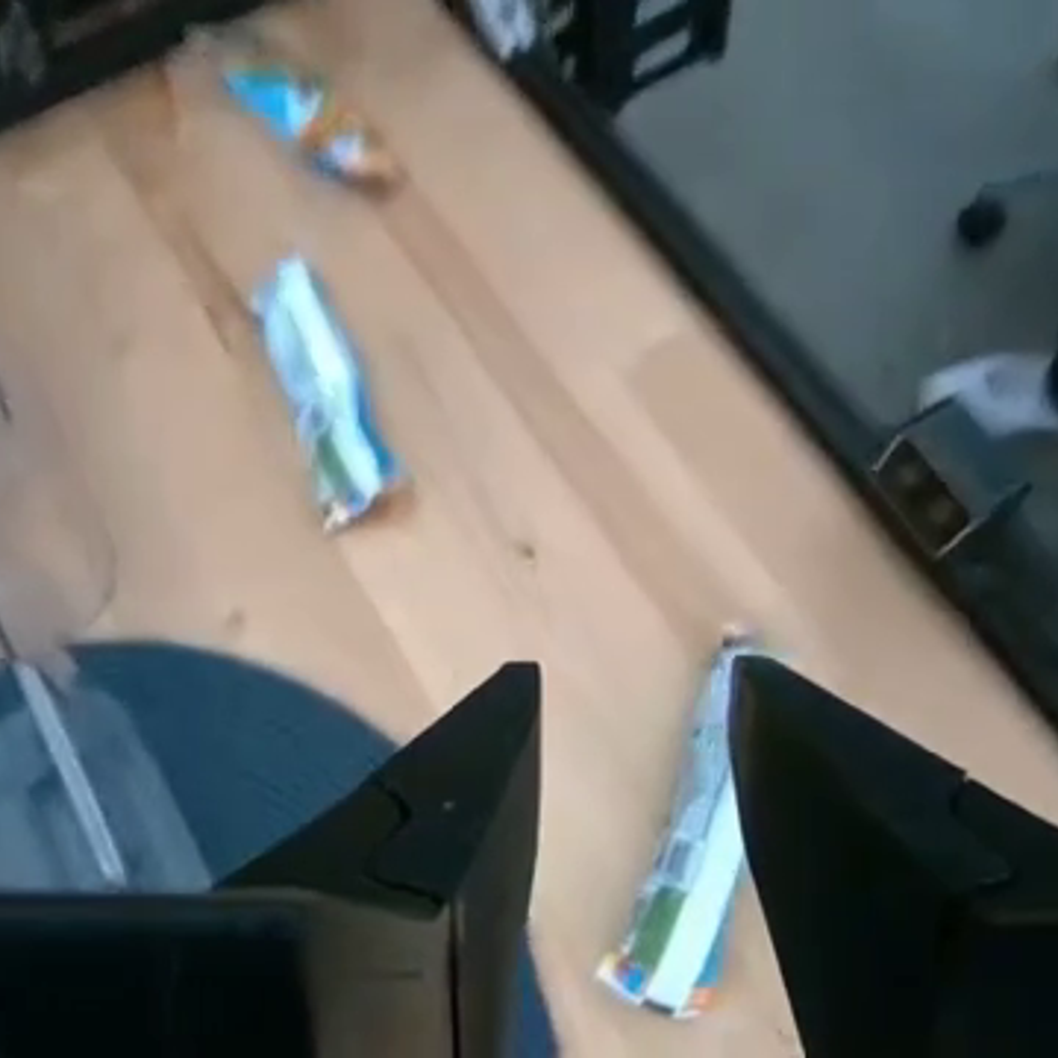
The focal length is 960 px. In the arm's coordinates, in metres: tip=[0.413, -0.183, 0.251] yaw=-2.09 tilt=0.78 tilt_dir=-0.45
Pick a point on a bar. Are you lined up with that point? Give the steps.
Bar: at (680, 853)
Going straight down, the gripper lands at: (642, 887)
Offset right in the image: about 0.014 m
Offset up in the image: about 0.010 m
Image right, in the arm's axes = (cos(yaw), sin(yaw)) = (cos(-2.09), sin(-2.09)) = (-0.496, -0.868)
Image up, in the arm's axes = (-sin(yaw), cos(yaw)) = (0.868, -0.496)
Move = offset right * image right + offset up * image up = 0.014 * (-0.496, -0.868) + 0.010 * (0.868, -0.496) = (0.002, -0.017) m
Target = tip + move = (0.413, -0.183) + (0.002, -0.017) = (0.415, -0.200) m
Distance to move = sqrt(0.002^2 + (-0.017)^2) = 0.017 m
Lined up (within 0.02 m)? 0.017 < 0.02, so yes
